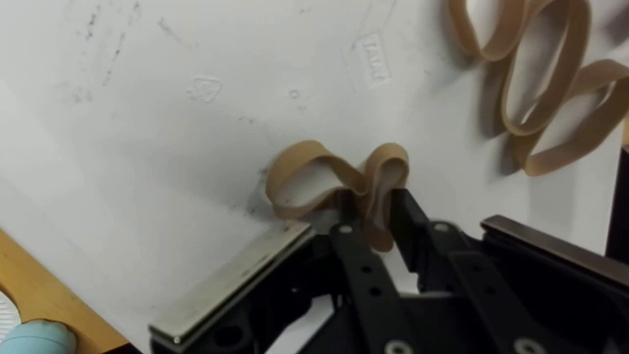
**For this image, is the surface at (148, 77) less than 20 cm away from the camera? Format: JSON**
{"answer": true}

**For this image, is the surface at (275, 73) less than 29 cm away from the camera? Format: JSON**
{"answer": true}

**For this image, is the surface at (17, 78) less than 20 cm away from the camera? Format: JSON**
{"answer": true}

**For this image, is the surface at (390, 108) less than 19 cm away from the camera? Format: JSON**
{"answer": true}

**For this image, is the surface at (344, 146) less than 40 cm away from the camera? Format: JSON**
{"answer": true}

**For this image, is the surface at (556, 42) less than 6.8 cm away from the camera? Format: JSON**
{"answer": false}

